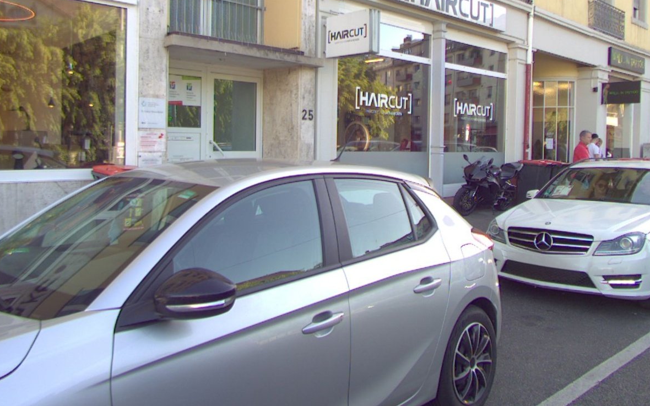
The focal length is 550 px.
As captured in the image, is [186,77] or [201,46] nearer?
[201,46]

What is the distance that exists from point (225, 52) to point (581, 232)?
4.66 metres

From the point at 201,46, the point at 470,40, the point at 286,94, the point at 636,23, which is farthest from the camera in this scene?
the point at 636,23

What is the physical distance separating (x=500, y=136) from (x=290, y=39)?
22.1 ft

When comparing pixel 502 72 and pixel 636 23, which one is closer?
pixel 502 72

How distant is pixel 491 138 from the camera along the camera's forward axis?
1247 centimetres

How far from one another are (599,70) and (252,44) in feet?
40.8

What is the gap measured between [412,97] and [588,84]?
27.8 feet

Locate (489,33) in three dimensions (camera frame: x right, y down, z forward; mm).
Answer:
(3564, -3559, 11816)

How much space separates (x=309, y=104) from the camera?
26.6 ft

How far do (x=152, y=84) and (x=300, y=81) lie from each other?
7.90 feet

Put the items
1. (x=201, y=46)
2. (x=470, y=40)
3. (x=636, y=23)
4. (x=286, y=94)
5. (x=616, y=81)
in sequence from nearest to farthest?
(x=201, y=46)
(x=286, y=94)
(x=470, y=40)
(x=616, y=81)
(x=636, y=23)

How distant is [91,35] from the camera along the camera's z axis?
7353mm

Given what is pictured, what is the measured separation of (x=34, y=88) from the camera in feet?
30.8

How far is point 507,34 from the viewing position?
11973 mm

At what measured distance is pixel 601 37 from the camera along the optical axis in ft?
50.9

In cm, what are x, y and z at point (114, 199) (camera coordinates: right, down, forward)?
(-94, -2, 239)

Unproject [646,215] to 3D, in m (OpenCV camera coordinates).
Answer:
(3.17, 0.10, 5.62)

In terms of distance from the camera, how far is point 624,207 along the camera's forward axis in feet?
19.1

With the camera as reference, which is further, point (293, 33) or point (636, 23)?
point (636, 23)

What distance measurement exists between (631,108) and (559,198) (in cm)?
1451

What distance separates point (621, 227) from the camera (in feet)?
17.8

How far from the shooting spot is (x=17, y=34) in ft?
33.1
